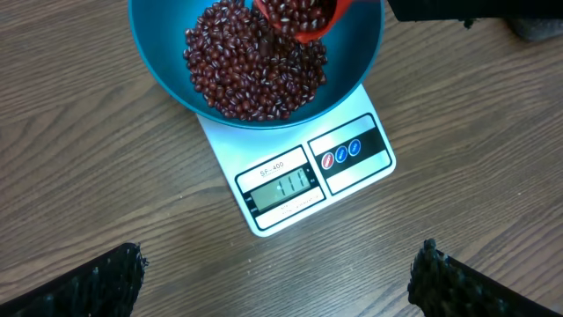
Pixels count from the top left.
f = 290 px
**Question:** How far into the scene is the point at <186, 118>, counting from the camera? Report lengths in mm. Leave out the unit.
**Answer:** 276

**Question:** I'm wondering how far the point at <411, 193> is from the bowl at <168, 62>. Report lengths in mm. Leave out the unit.
**Answer:** 252

**Question:** Is it the case that the scale at <352, 180> is closer to the camera than the bowl at <168, 62>? True or false?
**Answer:** False

**Question:** Is the point at <501, 15> nearer the camera than the point at <160, 27>, or is it the reverse?
**Answer:** point at <501, 15>

**Question:** how about the display at <283, 187>, is it farther than 420 mm from the camera
True or false?
**Answer:** False

**Question:** Is the distance from the camera to the point at <536, 65> smaller than the distance from the camera to the point at <29, 154>? True or false?
**Answer:** False

**Question:** What's the depth to the point at <78, 79>? Report lengths in mm. Leave out the unit.
**Answer:** 272

**Question:** What distance is there between the point at <29, 154> and the display at <283, 187>? Report lengths in mm. Leave out the unit.
**Answer:** 237

